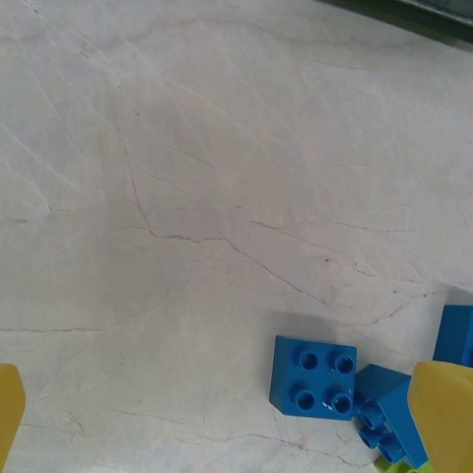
Prompt: If the gripper moves left in the camera's view, relative to the blue lego seen at (312, 381) is it heading away from it or toward it?
Response: away from it

Prompt: If the blue brick seen at (389, 429) should be pushed away from the blue lego seen at (312, 381), do the fingers go on its left or right side in the camera image?
Response: left

